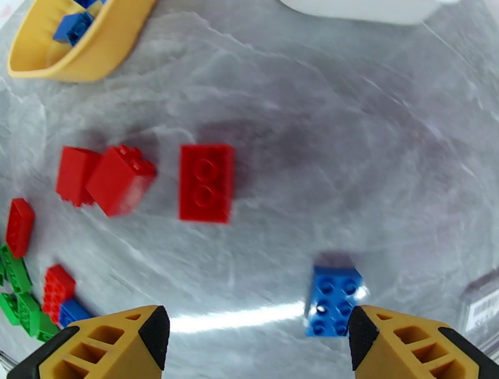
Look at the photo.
(1) Sorting the blue lego at (73, 25) and the small blue plastic brick at (335, 286) by pixel x in descending order, which comes first, the blue lego at (73, 25) or the small blue plastic brick at (335, 286)?
Solution: the small blue plastic brick
(2) Sideways bump of the small blue plastic brick at (335, 286) with the gripper: trailing edge is left or right, camera view?
Solution: left
(3) If the robot must leave behind whichever item appears nearer the bottom of the photo, which of the blue lego at (73, 25) or the small blue plastic brick at (335, 286) does it take?
Solution: the blue lego
(4) Would shifting the gripper slightly rightward, as seen by the camera, bring it nearer to the blue lego at (73, 25)?
Solution: no
